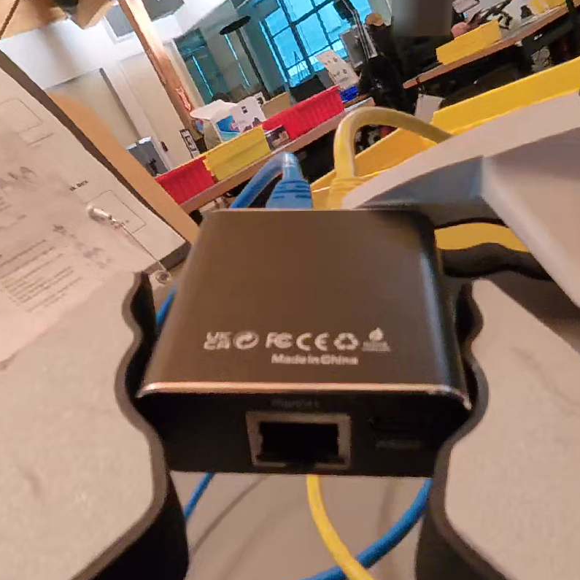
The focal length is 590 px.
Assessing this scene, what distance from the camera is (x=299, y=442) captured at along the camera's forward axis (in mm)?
96

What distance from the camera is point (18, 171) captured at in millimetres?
512

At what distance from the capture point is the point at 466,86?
3535mm

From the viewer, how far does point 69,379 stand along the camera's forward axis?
9.4 centimetres

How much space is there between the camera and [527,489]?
0.240 ft

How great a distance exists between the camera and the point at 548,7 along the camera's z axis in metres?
3.480

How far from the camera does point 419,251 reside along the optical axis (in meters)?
0.119

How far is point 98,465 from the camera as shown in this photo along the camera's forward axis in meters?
0.078
